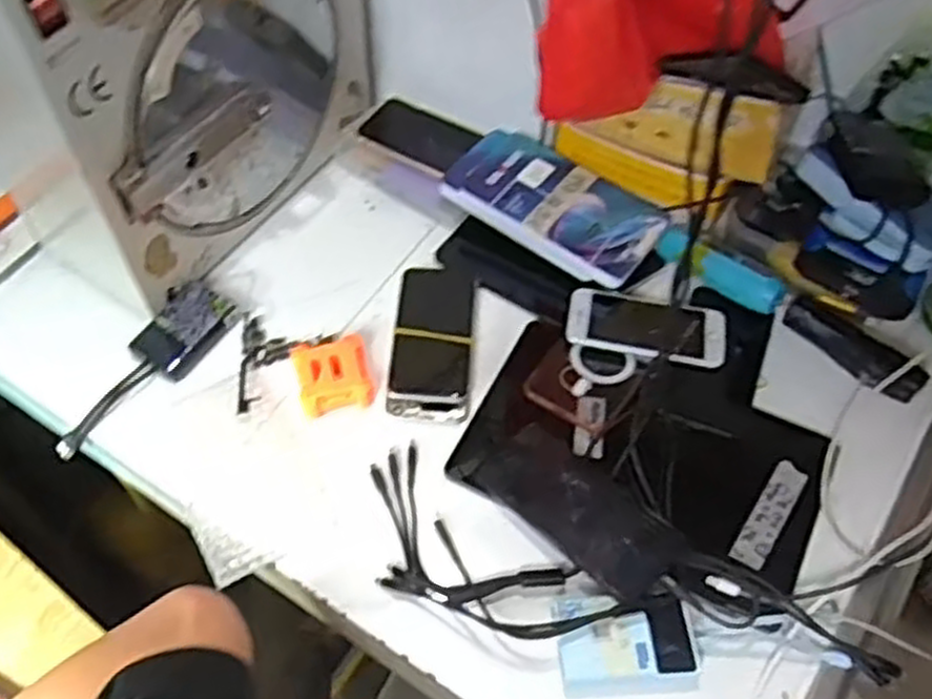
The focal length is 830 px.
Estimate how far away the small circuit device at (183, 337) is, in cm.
80.8
